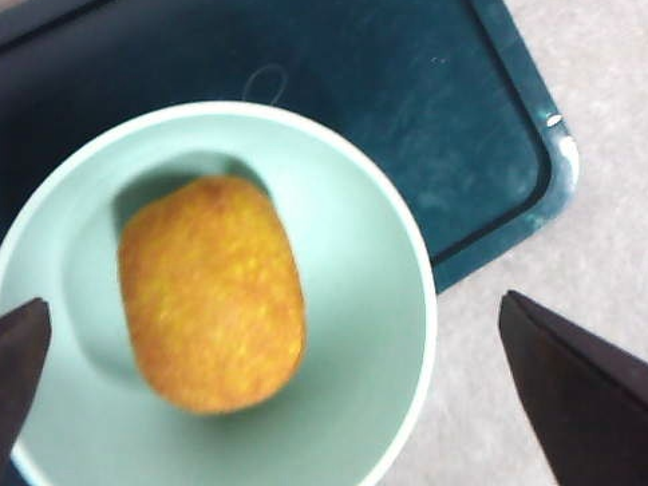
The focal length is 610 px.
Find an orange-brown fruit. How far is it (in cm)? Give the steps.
Pixel: (209, 281)
Opposite edges: (190, 184), (235, 410)
Size in pixels = √((235 − 190)² + (410 − 184)²) = 230 px
True size ≈ 6.9 cm
Depth = focal length × true size ÷ size in pixels = 610 × 6.9 ÷ 230 = 18.3 cm
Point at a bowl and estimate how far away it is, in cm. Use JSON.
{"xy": [335, 429], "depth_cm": 18.8}
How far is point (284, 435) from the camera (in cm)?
19.5
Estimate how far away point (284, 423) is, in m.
0.198
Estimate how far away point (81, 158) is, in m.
0.161
